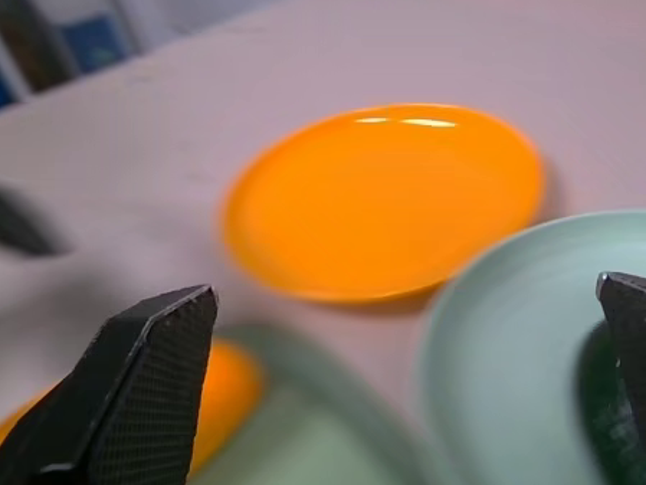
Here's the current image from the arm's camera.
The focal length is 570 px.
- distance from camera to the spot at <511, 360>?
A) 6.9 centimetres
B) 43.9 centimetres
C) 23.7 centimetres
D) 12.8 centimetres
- C)
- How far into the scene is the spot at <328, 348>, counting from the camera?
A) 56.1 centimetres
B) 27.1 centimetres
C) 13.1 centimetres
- B)
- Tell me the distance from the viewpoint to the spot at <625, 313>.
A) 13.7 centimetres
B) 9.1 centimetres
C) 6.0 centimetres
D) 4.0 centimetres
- B)
